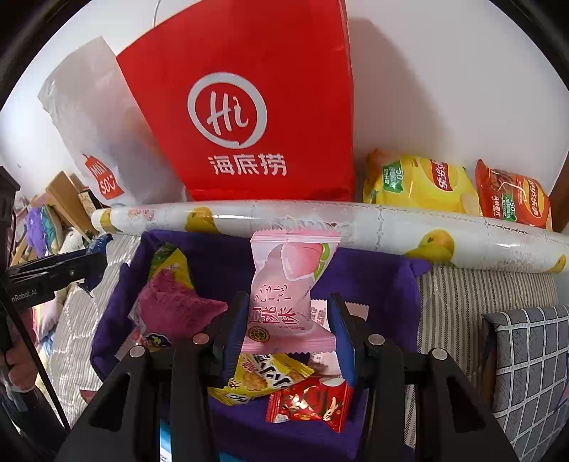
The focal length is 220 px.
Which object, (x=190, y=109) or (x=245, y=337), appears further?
(x=190, y=109)

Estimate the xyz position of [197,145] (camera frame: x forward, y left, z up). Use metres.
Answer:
(0.211, 0.101, 0.107)

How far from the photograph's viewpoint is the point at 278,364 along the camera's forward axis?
0.15 meters

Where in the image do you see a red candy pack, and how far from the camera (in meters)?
(309,401), 0.135 meters

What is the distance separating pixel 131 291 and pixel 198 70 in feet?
0.87

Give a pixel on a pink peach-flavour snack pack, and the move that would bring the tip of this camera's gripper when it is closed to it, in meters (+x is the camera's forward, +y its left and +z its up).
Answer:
(284, 284), offset (-0.023, 0.003, 0.016)

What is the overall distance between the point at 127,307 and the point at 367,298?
0.930ft

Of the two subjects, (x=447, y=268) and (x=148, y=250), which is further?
(x=148, y=250)

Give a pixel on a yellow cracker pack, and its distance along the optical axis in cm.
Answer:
[259, 376], 14.0 cm

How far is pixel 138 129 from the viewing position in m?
0.22

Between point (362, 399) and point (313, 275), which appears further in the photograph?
point (362, 399)

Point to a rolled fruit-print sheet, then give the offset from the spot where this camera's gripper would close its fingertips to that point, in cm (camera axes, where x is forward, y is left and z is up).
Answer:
(320,220), offset (7.0, -2.7, 5.6)

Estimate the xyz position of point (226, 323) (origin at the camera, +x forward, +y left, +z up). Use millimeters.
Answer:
(86, 27, -35)

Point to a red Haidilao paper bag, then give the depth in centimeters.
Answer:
(256,106), 16.1 centimeters

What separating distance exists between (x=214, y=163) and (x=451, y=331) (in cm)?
32.0

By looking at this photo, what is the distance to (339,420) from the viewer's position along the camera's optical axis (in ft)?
0.41

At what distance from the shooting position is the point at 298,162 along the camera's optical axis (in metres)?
0.20

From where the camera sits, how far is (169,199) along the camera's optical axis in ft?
0.99

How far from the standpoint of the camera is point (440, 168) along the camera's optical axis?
8.80 inches

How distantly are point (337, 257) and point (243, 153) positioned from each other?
0.14 metres

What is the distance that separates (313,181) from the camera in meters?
0.22

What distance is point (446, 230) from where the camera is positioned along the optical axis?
0.17 m

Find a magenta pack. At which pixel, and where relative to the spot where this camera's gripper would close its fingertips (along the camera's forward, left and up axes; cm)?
(174, 309), offset (3.8, 10.1, -2.2)
